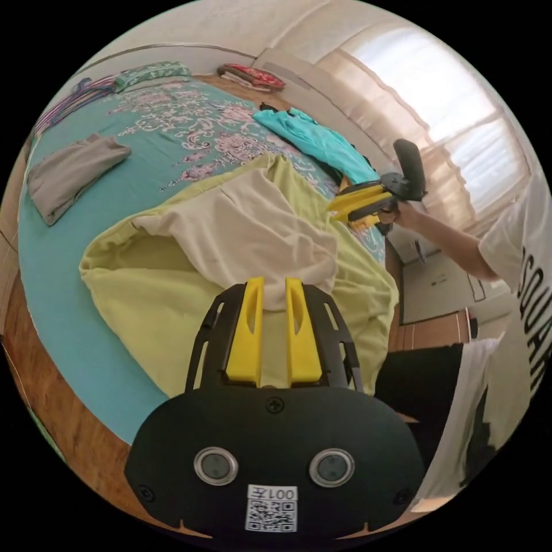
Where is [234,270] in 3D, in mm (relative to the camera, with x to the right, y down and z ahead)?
(-59, -14, 208)

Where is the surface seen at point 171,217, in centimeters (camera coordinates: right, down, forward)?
(-13.6, -8.0, 16.7)

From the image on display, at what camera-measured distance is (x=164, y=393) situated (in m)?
0.127

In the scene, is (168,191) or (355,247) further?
(355,247)

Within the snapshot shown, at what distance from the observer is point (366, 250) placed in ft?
1.370

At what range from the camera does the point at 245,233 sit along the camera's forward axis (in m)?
0.221

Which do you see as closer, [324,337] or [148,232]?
[324,337]

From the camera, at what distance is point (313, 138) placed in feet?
1.562

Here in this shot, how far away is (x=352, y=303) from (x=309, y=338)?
0.227m

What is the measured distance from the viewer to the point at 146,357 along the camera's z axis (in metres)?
0.125

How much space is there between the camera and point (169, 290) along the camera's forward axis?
0.156m

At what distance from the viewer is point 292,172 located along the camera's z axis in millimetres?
346

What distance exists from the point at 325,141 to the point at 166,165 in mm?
609

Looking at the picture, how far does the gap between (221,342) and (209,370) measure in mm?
16

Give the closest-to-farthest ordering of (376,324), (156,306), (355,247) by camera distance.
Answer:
(156,306) < (376,324) < (355,247)

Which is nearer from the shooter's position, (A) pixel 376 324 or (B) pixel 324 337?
(B) pixel 324 337

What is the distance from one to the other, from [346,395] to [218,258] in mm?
192

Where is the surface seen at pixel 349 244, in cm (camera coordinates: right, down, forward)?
(18.4, -9.5, 39.5)

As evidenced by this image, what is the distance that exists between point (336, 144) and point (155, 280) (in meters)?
0.812

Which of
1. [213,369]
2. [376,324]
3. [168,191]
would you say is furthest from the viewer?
[376,324]

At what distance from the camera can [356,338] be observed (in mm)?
261

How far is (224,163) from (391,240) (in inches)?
91.59

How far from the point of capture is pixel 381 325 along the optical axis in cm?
28.9
